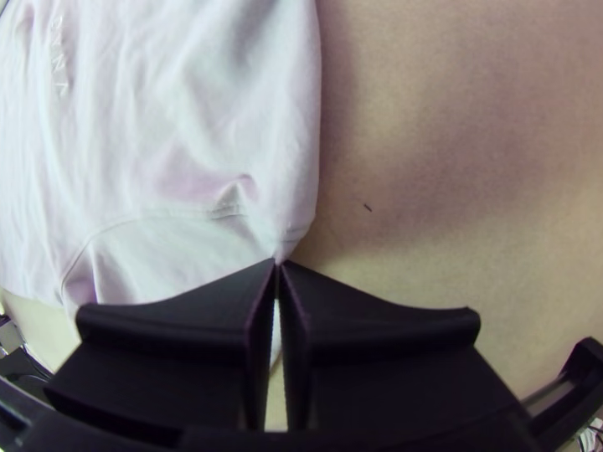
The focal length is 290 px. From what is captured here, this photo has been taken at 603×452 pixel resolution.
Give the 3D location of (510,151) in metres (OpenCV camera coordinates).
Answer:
(0.081, -0.025, 0.086)

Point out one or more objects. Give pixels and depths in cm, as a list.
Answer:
- t-shirt (153, 109): 10.8 cm

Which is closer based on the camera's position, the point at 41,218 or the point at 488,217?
the point at 488,217

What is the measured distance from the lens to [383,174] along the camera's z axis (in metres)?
0.10

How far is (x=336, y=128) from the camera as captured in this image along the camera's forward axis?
97 mm

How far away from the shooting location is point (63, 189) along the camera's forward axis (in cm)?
14.0

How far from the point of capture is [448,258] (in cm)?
10.6

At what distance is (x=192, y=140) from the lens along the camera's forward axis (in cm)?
10.5

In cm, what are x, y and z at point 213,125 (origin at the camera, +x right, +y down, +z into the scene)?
(-3.3, -3.8, 10.0)

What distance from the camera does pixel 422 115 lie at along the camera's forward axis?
8.9 cm

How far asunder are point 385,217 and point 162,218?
0.311 feet

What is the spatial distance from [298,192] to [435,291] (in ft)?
0.24

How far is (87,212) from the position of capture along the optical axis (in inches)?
5.40

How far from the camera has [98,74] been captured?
0.351ft

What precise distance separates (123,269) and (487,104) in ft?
0.64

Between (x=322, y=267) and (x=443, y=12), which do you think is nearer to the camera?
(x=443, y=12)

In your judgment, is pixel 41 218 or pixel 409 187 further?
pixel 41 218

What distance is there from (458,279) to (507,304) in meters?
0.04
